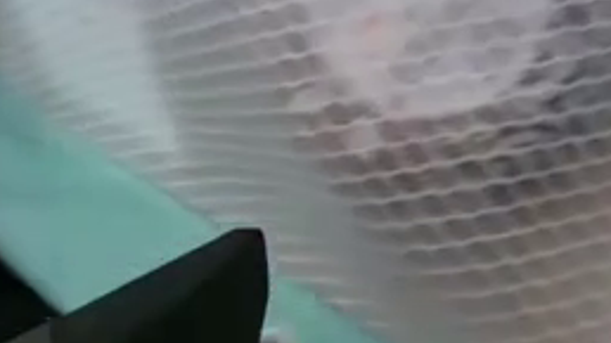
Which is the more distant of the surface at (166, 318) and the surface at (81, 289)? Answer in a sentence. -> Of the surface at (166, 318) and the surface at (81, 289), the camera is farther from the surface at (81, 289).
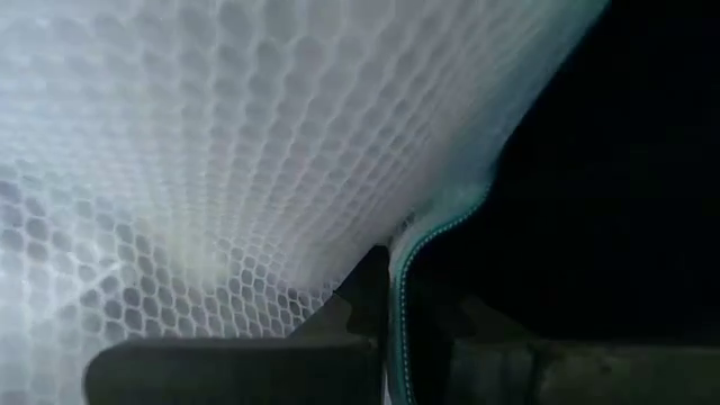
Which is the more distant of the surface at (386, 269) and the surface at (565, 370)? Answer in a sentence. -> Of the surface at (386, 269) and the surface at (565, 370), the camera is farther from the surface at (386, 269).
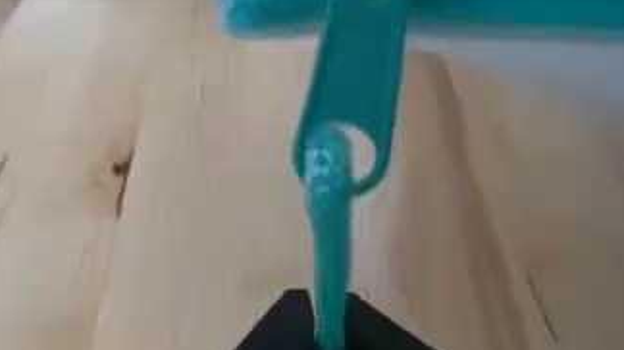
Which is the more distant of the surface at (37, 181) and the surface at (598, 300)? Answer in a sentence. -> Of the surface at (37, 181) and the surface at (598, 300), the camera is farther from the surface at (37, 181).
